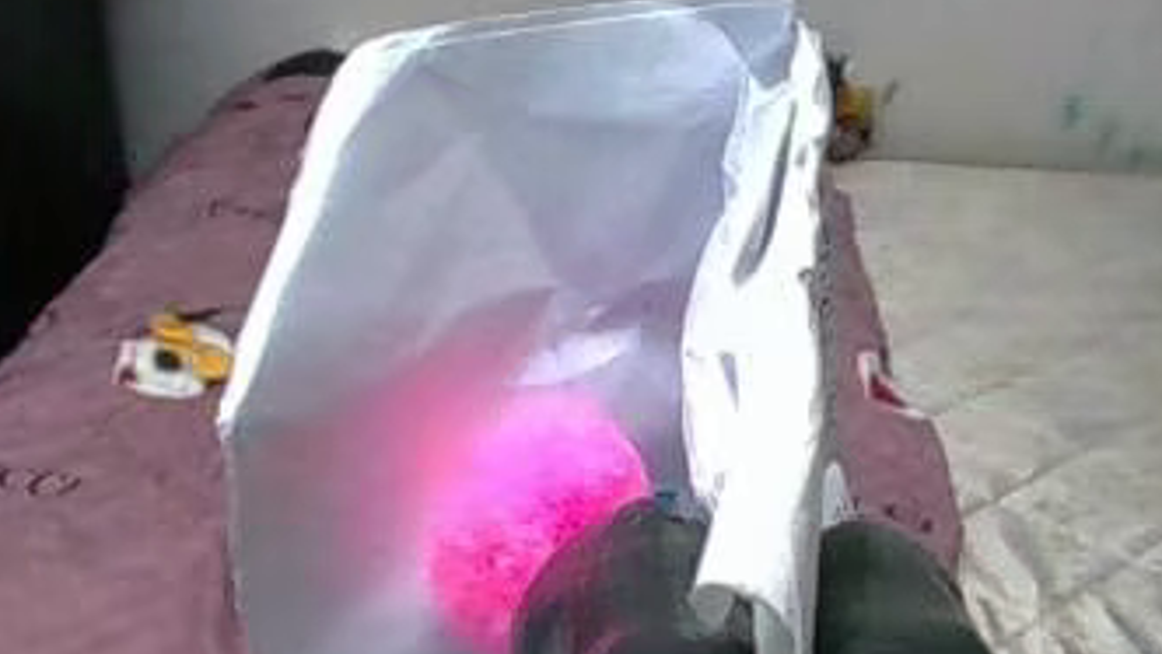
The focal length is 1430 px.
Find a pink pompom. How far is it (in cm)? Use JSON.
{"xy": [551, 470], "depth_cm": 12.5}
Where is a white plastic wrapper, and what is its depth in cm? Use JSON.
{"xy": [565, 201], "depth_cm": 12.1}
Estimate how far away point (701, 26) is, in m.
0.115
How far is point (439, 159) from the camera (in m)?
0.125
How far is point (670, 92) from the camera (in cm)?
11.6
